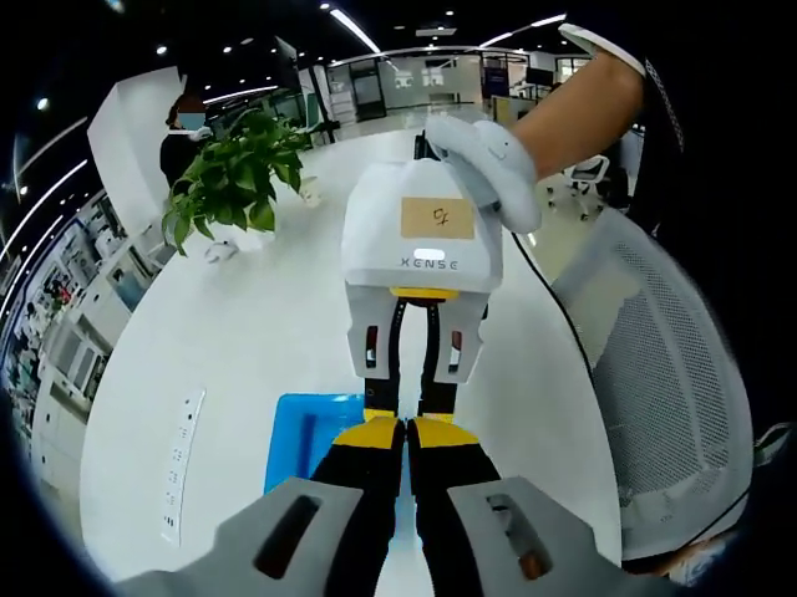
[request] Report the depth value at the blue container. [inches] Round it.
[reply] 11 in.
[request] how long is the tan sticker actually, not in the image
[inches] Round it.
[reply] 1 in.
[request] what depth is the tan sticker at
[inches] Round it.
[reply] 3 in.
